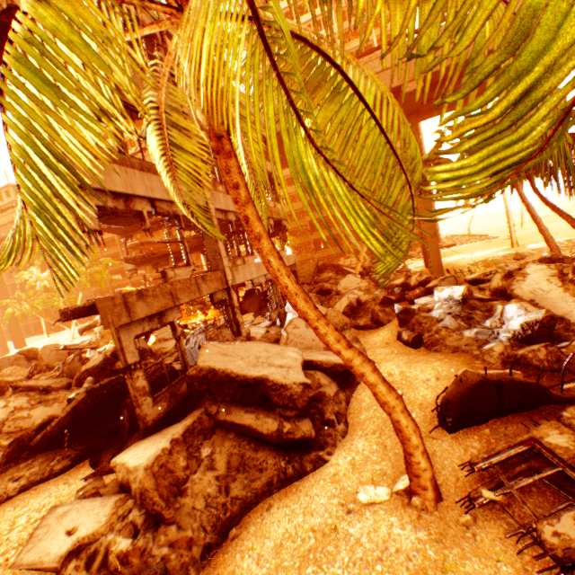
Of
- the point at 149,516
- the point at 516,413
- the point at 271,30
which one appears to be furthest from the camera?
the point at 516,413

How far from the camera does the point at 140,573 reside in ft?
14.2

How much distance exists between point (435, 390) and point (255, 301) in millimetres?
13668

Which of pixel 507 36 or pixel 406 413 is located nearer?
pixel 507 36

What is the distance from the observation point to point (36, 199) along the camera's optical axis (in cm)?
156

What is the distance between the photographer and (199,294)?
8.98 metres

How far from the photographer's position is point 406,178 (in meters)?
2.36

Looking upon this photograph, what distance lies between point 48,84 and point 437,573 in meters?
6.18

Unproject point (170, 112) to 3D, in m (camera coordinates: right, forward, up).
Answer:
(-1.50, 3.69, 2.24)

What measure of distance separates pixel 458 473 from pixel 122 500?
19.6 ft

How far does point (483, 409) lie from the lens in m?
5.55

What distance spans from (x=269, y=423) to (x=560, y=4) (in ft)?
21.6

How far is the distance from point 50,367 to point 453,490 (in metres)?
15.0

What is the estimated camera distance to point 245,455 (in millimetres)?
5934

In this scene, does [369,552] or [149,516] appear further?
[149,516]

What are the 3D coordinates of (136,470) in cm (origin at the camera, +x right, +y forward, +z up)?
(-275, 521, -332)

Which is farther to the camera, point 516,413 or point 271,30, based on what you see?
point 516,413

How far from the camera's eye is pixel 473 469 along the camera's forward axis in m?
4.92

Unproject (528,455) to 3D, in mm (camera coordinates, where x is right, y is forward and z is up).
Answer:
(4064, 4844, -2823)

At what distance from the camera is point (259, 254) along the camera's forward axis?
11.2 ft

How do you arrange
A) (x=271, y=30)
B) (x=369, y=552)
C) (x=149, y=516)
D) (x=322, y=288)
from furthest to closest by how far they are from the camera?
(x=322, y=288), (x=149, y=516), (x=369, y=552), (x=271, y=30)

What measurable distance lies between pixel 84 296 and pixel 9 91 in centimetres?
8064

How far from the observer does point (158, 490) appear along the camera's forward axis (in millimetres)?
5016
